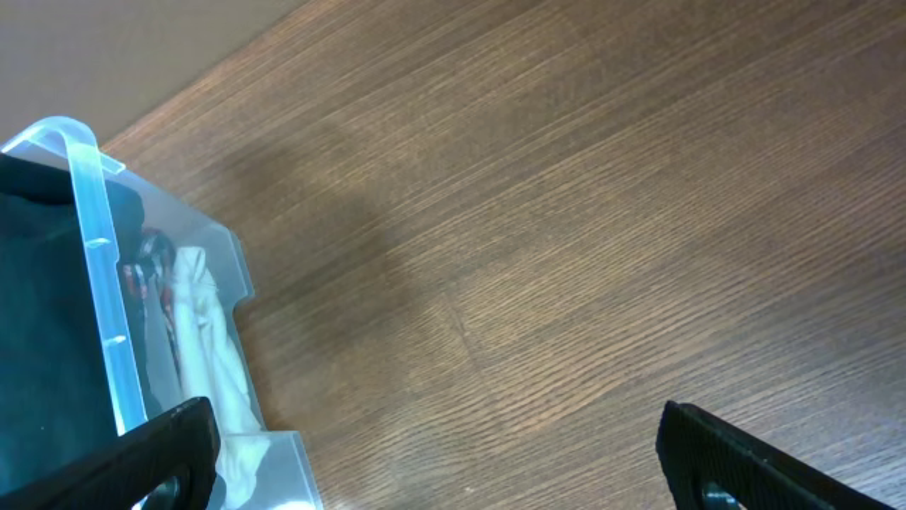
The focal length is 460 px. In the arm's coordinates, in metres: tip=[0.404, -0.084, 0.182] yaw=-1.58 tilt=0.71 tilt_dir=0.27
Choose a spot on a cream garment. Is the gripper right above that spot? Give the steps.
Cream garment: pixel (213, 373)
Spot straight below the gripper: (523, 389)
Error right in the image: about -0.182 m
Error up in the image: about 0.008 m
Image right, in the arm's axes = (cos(yaw), sin(yaw)) = (cos(-1.58), sin(-1.58)) = (-0.009, -1.000)
Image up, in the arm's axes = (-sin(yaw), cos(yaw)) = (1.000, -0.009)
Move = error right * image right + error up * image up = -0.182 * (-0.009, -1.000) + 0.008 * (1.000, -0.009) = (0.010, 0.182) m
Goal = tip + move = (0.404, -0.084) + (0.010, 0.182) = (0.414, 0.098) m
Distance to move = sqrt(0.010^2 + 0.182^2) = 0.182 m
Lined up (within 0.02 m)? 0.182 >= 0.02, so no
